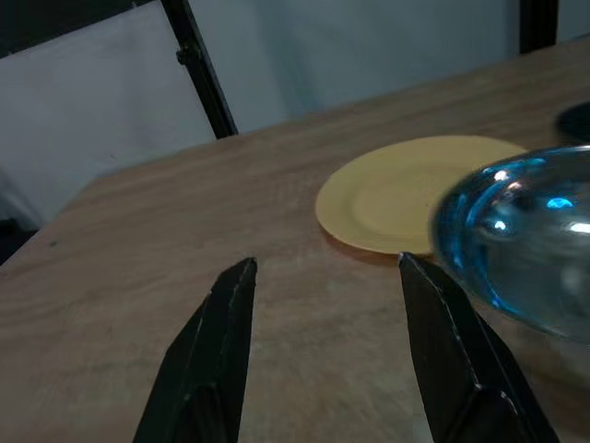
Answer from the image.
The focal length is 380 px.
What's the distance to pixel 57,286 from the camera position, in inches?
15.2 inches
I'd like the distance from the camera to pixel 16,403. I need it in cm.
26.3 centimeters
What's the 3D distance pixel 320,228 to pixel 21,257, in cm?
39.6 centimeters
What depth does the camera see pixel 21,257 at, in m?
0.477 meters
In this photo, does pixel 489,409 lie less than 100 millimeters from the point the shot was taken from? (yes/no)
yes
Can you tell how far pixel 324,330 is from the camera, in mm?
244 millimeters
